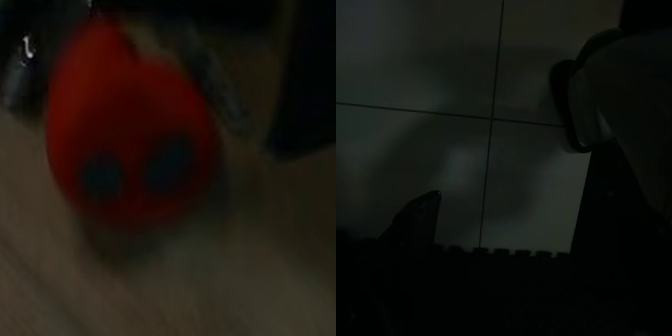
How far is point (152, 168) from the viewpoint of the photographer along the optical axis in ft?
0.452

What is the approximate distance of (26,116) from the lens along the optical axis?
0.528 ft

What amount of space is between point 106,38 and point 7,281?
7.1 cm

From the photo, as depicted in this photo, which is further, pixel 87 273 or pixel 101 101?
pixel 87 273

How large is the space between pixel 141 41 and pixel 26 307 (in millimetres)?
75

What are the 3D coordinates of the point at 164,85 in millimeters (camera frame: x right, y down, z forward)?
(-1, -16, 133)

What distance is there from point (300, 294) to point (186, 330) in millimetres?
30

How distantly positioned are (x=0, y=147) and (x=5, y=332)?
5.1cm

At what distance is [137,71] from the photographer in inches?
5.22

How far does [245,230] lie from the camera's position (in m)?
0.165

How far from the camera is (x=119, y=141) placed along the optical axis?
0.438 ft

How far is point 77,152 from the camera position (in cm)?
13.3

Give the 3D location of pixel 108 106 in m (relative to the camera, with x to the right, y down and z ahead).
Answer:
(-0.012, -0.012, 0.130)

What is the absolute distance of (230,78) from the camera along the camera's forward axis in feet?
0.524

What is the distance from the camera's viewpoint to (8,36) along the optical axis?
0.495 feet

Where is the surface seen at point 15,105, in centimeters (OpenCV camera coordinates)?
(-3.8, -1.6, 16.1)

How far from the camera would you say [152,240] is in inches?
6.52

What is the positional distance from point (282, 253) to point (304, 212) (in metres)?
0.011
